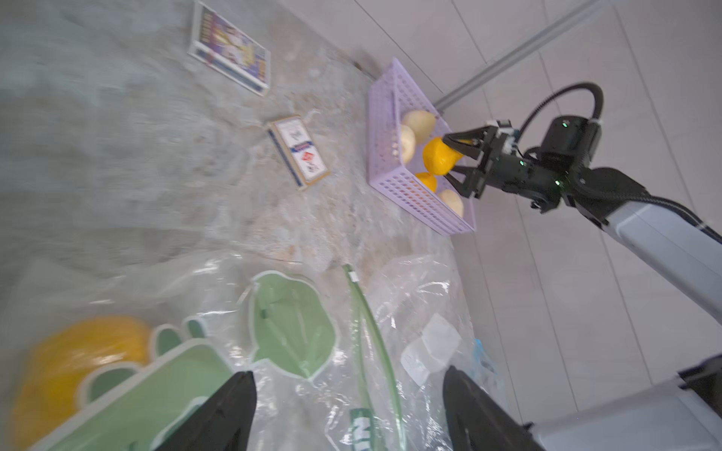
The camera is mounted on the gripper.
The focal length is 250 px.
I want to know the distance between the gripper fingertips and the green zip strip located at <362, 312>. approx. 286 millimeters
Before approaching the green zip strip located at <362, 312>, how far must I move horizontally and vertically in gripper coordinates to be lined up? right by 16 millimeters, then down by 177 millimeters
